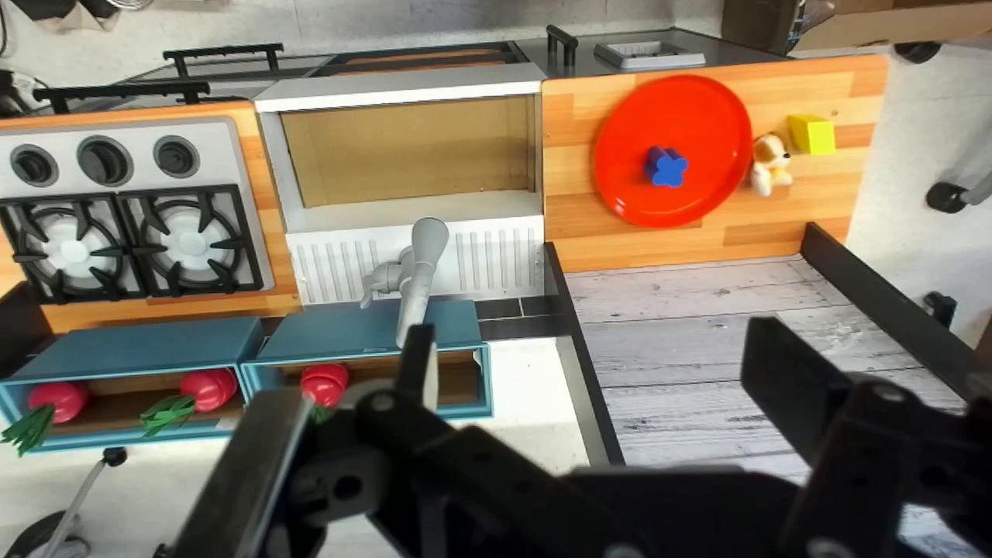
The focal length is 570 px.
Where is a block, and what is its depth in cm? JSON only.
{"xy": [811, 134], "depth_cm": 65.6}
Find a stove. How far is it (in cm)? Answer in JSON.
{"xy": [132, 155], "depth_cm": 66.3}
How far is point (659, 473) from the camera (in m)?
0.097
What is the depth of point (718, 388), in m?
0.574
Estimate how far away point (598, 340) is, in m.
0.650
